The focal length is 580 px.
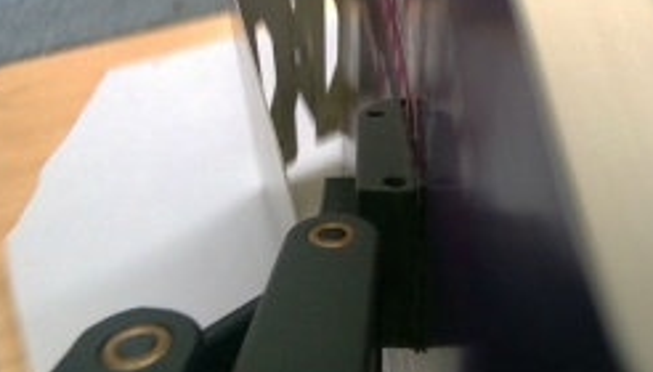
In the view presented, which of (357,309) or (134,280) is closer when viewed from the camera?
(357,309)

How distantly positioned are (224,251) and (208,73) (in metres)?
0.13

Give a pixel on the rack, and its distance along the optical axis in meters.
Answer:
[298,11], 0.233 meters

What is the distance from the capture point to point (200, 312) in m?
0.30

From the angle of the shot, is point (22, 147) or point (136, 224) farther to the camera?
point (22, 147)

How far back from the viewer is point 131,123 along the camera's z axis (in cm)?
36.5

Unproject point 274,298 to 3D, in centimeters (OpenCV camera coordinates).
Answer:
(-0.6, 1.3, 6.9)

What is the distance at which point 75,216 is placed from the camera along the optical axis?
331 millimetres

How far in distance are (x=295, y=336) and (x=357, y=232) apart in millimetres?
22

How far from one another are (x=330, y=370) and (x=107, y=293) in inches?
10.71

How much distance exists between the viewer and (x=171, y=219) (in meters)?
0.33

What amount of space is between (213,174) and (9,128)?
139 millimetres

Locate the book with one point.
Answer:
(633, 168)

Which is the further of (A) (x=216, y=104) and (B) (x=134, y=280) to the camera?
(A) (x=216, y=104)

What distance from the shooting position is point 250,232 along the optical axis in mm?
322

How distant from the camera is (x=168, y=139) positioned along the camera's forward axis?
358mm

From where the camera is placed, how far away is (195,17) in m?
1.39

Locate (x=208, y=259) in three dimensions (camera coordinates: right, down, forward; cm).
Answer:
(-6.1, 3.8, 31.5)

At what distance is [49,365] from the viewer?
0.29 meters
